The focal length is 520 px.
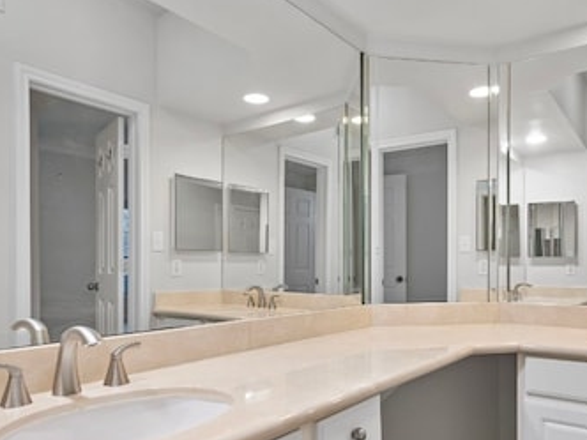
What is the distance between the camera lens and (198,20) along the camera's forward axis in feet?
5.73

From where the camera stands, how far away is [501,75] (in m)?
2.56

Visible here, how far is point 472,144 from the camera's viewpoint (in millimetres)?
2554

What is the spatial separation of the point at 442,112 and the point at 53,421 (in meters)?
2.17

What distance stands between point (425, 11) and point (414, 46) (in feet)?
1.03

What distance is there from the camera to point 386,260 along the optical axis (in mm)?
2501

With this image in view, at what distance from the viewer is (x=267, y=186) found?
2.04 metres

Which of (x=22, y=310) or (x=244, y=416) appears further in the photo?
(x=22, y=310)

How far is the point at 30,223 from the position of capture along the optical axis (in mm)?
1264

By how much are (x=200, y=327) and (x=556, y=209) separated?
69.6 inches

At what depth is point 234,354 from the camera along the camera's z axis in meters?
1.70

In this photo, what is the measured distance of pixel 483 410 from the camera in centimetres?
246

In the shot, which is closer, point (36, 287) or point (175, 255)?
point (36, 287)

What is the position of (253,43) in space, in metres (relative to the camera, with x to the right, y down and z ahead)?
(-0.14, -0.64, 2.00)

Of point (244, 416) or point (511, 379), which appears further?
point (511, 379)

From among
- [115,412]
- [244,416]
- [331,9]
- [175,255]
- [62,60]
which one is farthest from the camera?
[331,9]

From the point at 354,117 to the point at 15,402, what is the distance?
1838mm

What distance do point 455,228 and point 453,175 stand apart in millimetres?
264

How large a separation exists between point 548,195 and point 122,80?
76.2 inches

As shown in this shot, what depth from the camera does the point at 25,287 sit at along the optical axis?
1243 mm

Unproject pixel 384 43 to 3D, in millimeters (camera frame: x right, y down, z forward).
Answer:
(442, -829, 2515)

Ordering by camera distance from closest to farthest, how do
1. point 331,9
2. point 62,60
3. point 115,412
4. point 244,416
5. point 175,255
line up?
1. point 244,416
2. point 115,412
3. point 62,60
4. point 175,255
5. point 331,9

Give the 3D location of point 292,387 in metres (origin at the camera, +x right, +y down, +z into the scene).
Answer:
(0.00, 0.41, 1.21)
